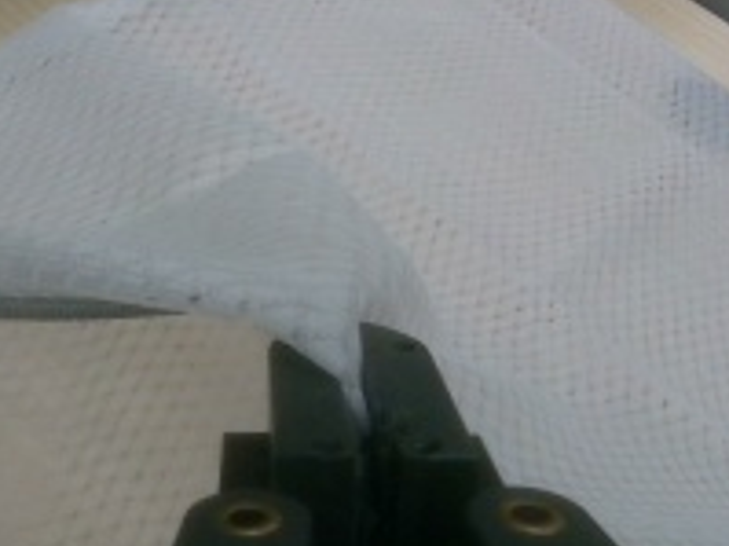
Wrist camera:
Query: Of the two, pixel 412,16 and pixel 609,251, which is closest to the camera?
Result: Pixel 609,251
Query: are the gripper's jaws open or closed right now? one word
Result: closed
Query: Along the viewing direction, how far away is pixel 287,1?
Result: 0.341 m
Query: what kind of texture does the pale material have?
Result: mesh-like, with lots of tiny holes
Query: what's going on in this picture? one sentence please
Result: a black gripper is pinching the edge of a thin white mesh fabric spread over a light wood-coloured surface.
